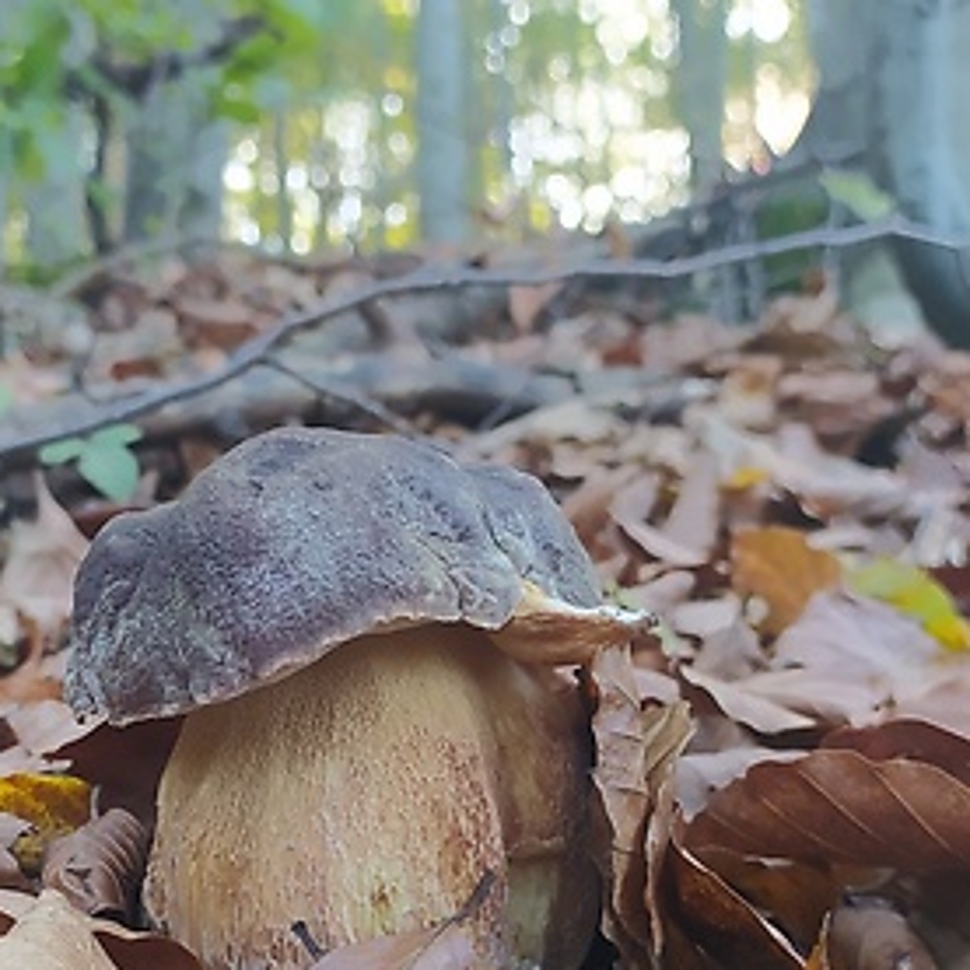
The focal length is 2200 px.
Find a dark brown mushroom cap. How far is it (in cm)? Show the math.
Location: (320, 569)
Opposite edges: (75, 611), (572, 534)
Span in pixels = √((572 - 75)² + (611 - 534)²) = 503 px
Actual span ≈ 8.4 cm
Depth = focal length × actual span / span in pixels = 2200 × 8.4 / 503 = 36.7 cm
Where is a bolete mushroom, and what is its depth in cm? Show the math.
Location: (355, 702)
Opposite edges: (229, 456), (509, 968)
Span in pixels = √((509 - 229)² + (968 - 456)²) = 584 px
Actual span ≈ 10.2 cm
Depth = focal length × actual span / span in pixels = 2200 × 10.2 / 584 = 38.4 cm
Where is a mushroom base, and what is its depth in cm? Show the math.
Location: (379, 810)
Opposite edges: (152, 859), (590, 768)
Span in pixels = √((590 - 152)² + (859 - 768)²) = 447 px
Actual span ≈ 7.9 cm
Depth = focal length × actual span / span in pixels = 2200 × 7.9 / 447 = 38.9 cm
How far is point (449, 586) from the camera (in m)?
0.367
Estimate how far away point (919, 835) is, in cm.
39.2
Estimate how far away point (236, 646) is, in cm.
36.0
